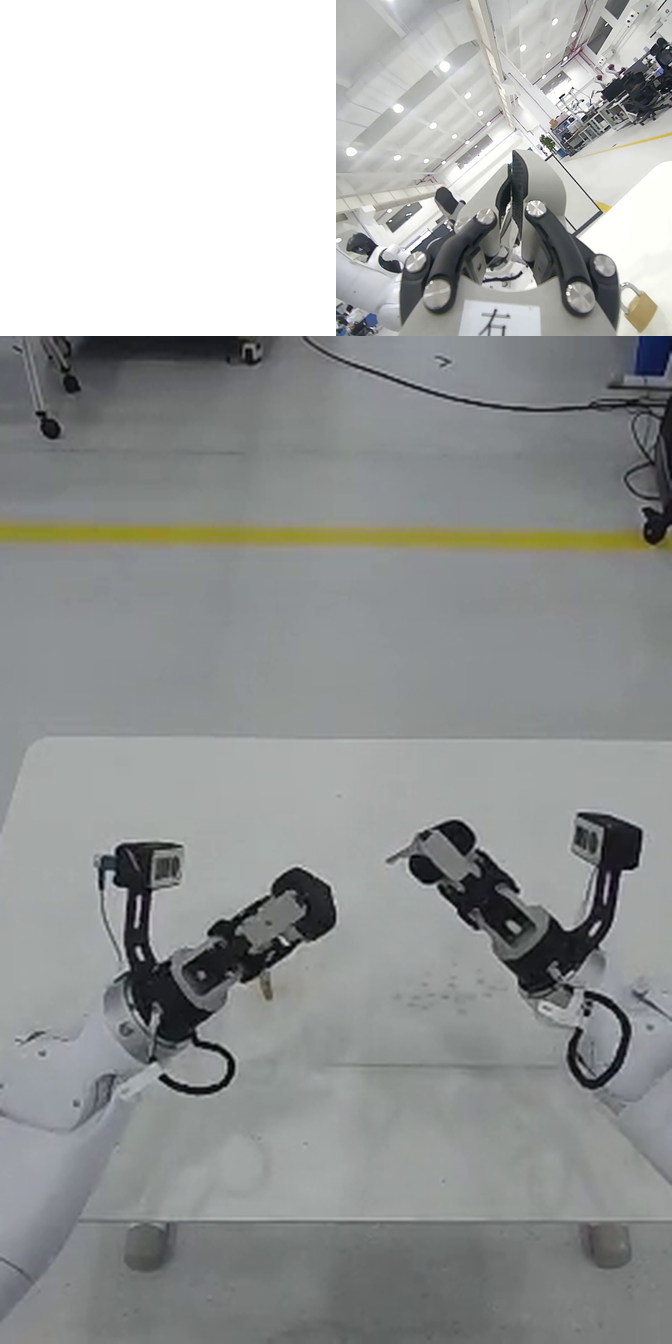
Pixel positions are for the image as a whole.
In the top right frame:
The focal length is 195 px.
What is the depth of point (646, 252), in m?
0.356
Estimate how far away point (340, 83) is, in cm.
317.9
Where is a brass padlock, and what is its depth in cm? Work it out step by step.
Pixel: (639, 309)
Opposite edges: (624, 315), (645, 293)
Size in the image = sqrt((645 - 624)^2 + (315 - 293)^2) = 30 px
Real size ≈ 4.3 cm
Distance from the camera = focal length * real size / size in the image = 195 * 4.3 / 30 = 27.9 cm
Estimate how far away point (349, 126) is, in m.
3.884
